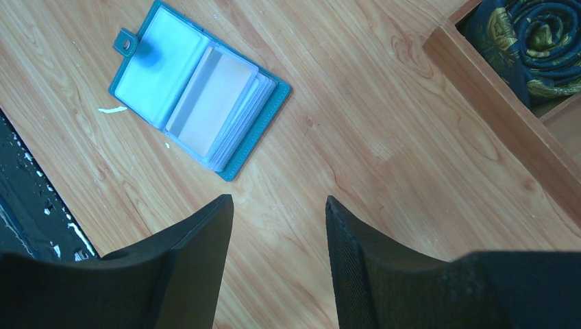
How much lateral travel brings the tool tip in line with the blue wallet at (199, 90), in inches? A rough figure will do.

3 inches to the left.

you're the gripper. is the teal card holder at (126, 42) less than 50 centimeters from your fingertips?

yes

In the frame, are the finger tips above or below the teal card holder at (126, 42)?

Below.

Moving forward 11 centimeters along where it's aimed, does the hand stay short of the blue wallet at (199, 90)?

yes

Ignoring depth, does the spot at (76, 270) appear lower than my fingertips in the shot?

Yes.

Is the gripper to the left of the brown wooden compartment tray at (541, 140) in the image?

yes

